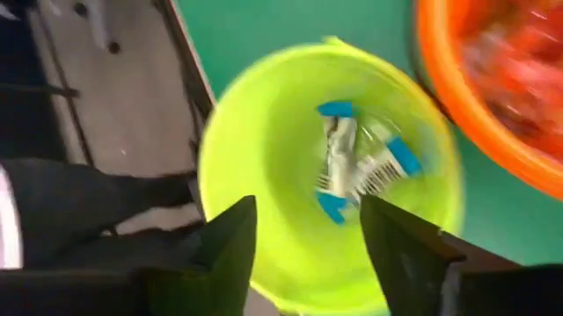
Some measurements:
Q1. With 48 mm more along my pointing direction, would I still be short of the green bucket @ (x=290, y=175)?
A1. Yes.

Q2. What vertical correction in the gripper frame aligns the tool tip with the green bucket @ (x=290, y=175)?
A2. 40 mm down.

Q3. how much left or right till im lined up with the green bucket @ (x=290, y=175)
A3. 8 mm to the left.

